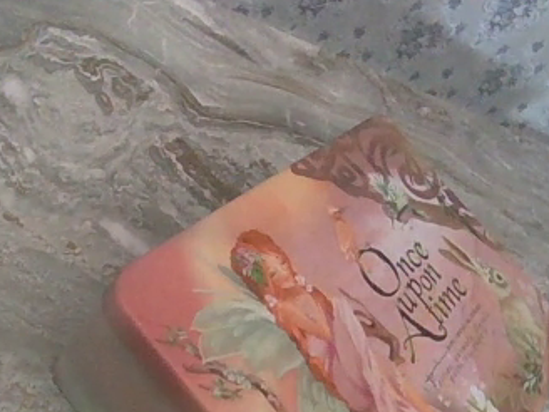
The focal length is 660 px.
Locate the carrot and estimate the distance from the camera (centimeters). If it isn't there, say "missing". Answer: missing
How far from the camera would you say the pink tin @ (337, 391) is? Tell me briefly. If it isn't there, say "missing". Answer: Roughly 27.2 cm from the viewpoint.
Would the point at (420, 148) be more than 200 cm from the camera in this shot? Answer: no
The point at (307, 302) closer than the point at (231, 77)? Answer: yes
